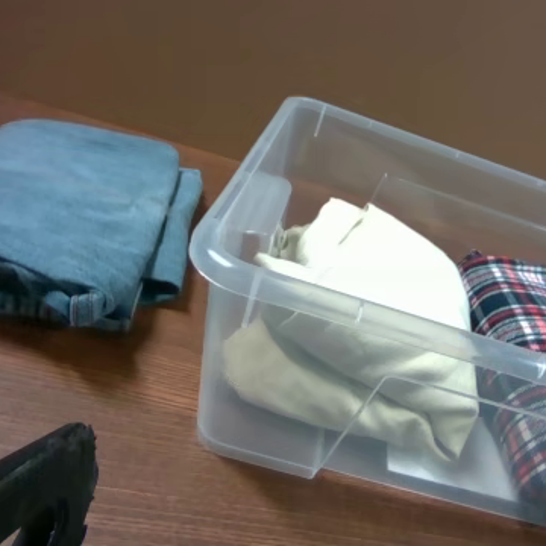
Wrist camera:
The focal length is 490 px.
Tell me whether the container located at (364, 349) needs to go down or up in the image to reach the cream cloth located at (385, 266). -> Up
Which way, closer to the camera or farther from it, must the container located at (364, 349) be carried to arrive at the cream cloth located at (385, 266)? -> Farther
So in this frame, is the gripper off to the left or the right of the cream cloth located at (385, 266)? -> Left
